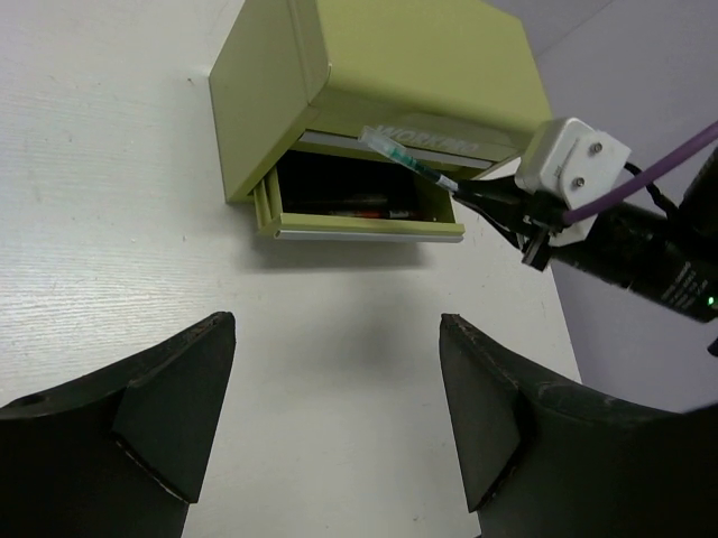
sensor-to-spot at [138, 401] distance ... 8 cm
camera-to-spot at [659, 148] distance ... 66 cm
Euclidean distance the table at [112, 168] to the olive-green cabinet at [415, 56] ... 28 cm
